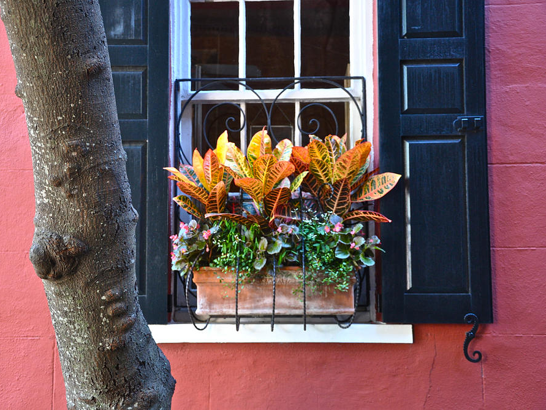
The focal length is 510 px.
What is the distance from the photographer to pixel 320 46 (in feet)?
8.86

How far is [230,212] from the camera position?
91.9 inches

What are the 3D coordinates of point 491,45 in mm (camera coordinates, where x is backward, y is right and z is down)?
(-2414, 1041, -759)

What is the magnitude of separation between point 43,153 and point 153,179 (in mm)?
1048

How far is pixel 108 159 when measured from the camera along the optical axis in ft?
4.49

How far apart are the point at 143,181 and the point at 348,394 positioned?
4.50ft

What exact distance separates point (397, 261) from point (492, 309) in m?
0.48

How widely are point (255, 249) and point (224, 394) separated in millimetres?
727

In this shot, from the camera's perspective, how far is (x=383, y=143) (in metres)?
2.33

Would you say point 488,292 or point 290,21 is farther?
point 290,21

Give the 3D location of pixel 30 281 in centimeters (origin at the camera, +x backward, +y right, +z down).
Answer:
(-241, -115, 36)

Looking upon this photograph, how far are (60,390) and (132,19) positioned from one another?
1790 millimetres

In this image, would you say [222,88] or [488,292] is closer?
[488,292]

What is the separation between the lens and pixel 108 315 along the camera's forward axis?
1383mm

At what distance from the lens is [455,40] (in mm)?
2359

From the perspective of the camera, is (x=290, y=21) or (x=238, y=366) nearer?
(x=238, y=366)

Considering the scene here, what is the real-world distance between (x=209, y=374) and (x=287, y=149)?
1098 millimetres

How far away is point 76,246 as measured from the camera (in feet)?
4.32

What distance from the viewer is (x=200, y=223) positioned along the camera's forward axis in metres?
2.27

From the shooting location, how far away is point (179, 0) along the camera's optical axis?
2599mm

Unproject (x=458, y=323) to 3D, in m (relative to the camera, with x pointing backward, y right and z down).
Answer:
(-2.25, 0.82, 0.53)
